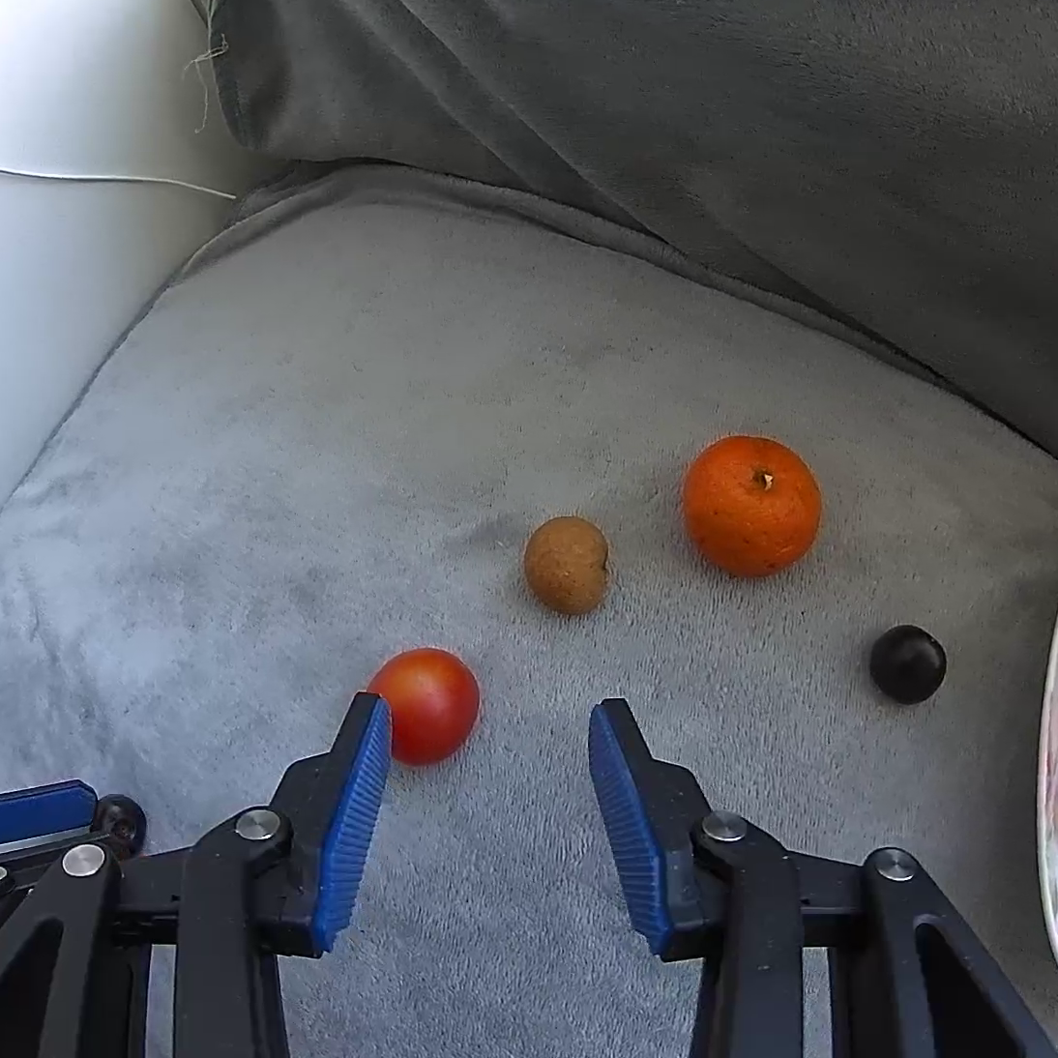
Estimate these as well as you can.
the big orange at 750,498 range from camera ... 14.5 cm
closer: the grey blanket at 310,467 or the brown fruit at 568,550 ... The brown fruit
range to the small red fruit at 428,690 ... 15.5 cm
